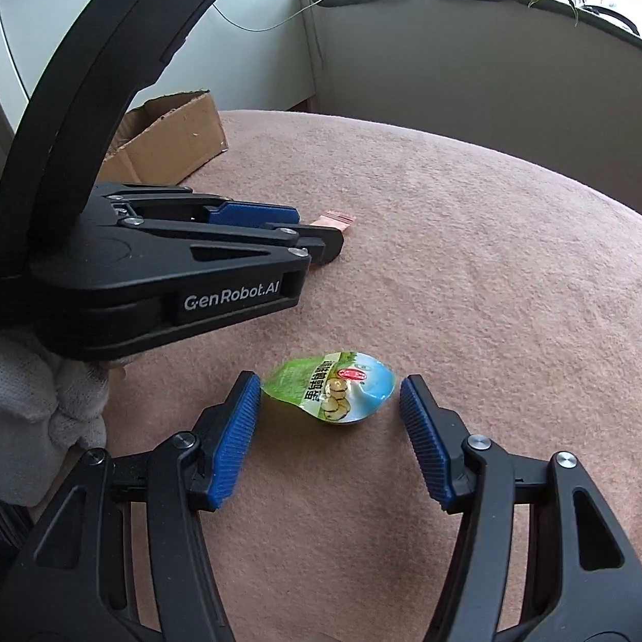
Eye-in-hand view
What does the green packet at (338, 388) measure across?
2.4 centimetres
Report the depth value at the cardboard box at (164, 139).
20.5 centimetres
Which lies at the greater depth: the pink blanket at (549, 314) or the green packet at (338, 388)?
the pink blanket
